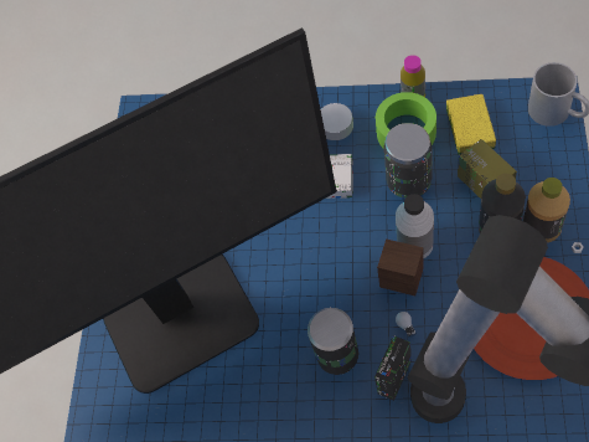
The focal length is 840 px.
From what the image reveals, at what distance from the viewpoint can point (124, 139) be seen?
960mm

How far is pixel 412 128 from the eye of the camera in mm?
1342

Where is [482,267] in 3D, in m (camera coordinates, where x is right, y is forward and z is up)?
(0.168, 0.739, -0.042)

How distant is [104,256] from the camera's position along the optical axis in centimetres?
112.3

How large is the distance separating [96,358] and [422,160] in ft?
1.999

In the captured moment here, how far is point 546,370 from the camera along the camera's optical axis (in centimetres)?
124.3

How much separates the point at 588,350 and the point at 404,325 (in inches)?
20.24

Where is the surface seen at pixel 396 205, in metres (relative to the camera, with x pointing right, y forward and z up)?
(0.174, 1.424, 0.026)

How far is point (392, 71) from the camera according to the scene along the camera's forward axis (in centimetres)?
242.3

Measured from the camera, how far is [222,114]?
1008 mm

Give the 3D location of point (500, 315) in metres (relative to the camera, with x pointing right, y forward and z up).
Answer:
(0.324, 1.302, -0.150)

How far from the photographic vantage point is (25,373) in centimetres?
214.9

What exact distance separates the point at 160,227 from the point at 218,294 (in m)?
0.279

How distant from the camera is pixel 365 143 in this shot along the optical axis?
58.67 inches

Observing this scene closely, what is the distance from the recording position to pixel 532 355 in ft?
4.147

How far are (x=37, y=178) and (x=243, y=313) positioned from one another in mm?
503
